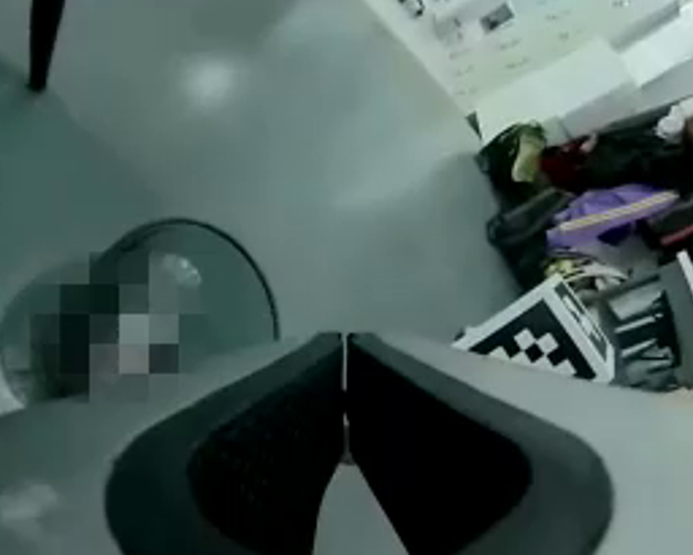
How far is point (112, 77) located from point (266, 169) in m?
0.402

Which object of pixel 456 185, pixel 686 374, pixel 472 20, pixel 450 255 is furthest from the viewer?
pixel 472 20

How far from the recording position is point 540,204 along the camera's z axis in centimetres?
188.9

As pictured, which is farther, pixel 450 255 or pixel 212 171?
pixel 450 255

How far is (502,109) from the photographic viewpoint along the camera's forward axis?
7.956 feet

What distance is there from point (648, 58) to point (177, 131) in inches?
103.49

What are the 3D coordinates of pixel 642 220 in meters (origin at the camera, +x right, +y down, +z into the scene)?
(1.345, -0.175, 1.651)

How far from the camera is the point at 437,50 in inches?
134.38

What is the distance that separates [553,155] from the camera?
7.134 ft

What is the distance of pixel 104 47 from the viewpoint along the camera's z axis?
25.28 inches

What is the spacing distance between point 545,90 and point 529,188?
2.160 ft

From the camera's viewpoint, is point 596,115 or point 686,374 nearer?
point 686,374

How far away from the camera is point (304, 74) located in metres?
1.150

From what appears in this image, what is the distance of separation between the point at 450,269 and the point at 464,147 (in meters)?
0.946

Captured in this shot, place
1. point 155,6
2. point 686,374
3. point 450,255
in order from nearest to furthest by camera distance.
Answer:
point 155,6 → point 686,374 → point 450,255

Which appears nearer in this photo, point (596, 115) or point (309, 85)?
point (309, 85)

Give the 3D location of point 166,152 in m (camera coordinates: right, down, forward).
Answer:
(-0.351, -0.224, 0.726)

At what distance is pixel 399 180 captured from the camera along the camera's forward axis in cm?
143.3

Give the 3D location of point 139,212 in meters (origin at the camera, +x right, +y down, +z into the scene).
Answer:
(-0.359, -0.096, 0.666)

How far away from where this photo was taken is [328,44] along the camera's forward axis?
132.3cm

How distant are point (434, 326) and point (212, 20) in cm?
111.6

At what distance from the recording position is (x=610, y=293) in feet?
4.561

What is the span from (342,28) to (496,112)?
1431 millimetres
